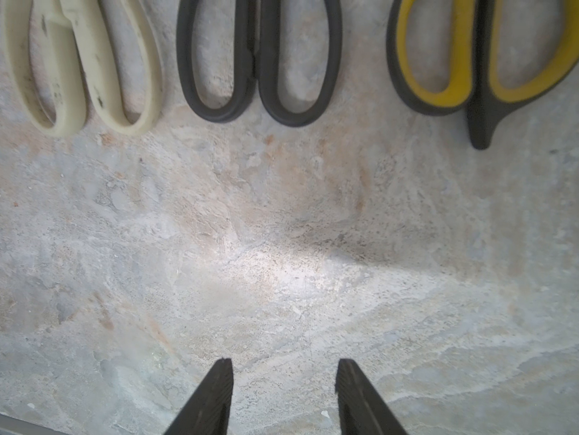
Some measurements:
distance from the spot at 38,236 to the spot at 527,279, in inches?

11.5 inches

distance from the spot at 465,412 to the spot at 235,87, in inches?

8.5 inches

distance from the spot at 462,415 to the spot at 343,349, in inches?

3.3 inches

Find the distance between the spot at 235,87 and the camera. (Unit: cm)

11.1 centimetres

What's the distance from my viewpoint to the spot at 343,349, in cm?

14.9 centimetres

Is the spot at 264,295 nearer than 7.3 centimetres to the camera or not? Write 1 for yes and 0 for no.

0

